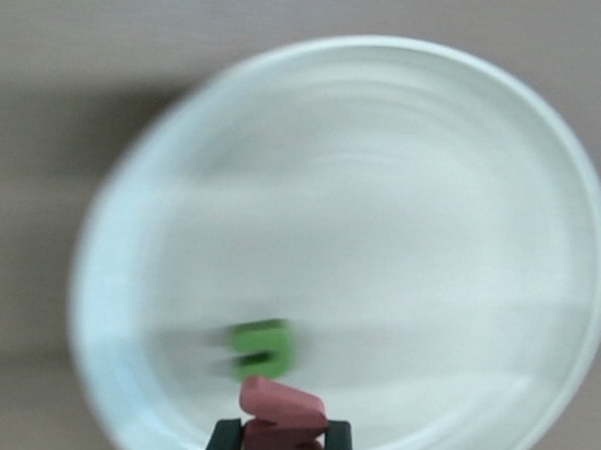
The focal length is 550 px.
The distance from the camera to the beige plate @ column 517, row 196 is 213 millimetres.
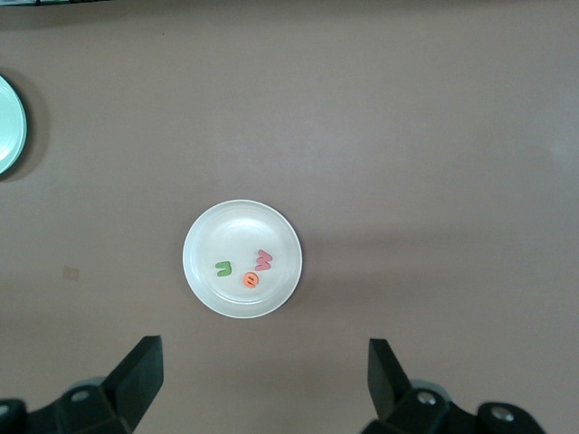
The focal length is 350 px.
The distance from the camera to the beige plate @ column 204, row 240 is 597 millimetres.
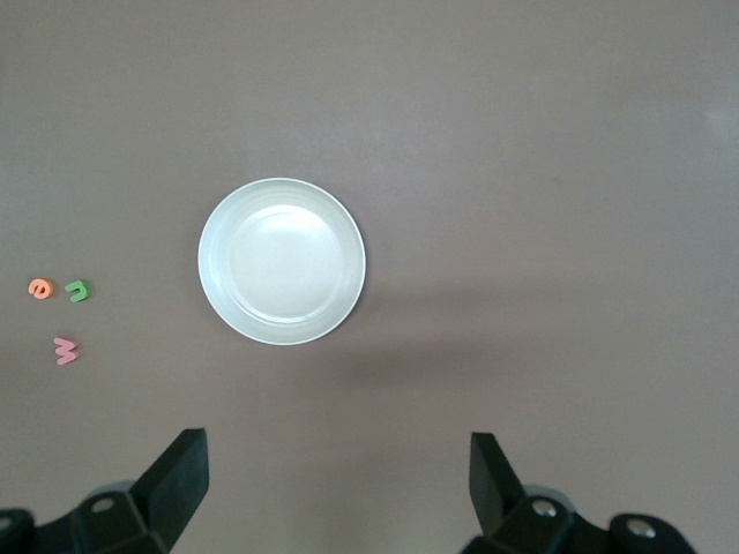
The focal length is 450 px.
The distance from the camera to the beige plate @ column 281, row 262 is 549 millimetres.
